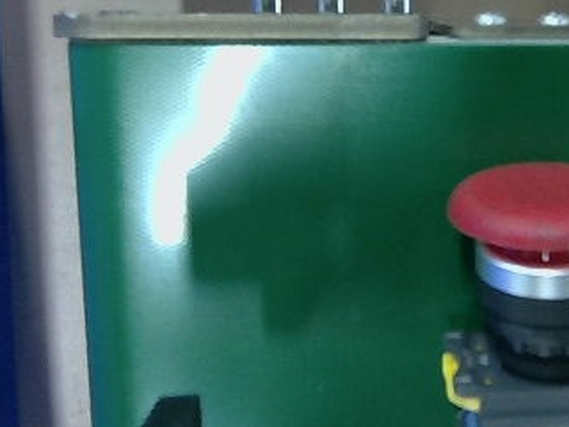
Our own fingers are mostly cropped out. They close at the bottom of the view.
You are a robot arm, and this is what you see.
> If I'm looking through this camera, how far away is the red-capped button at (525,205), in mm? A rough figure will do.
175 mm.
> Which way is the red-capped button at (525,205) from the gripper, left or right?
Right.
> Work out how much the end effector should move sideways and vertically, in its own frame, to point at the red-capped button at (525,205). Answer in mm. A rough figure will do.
15 mm to the right and 36 mm up.
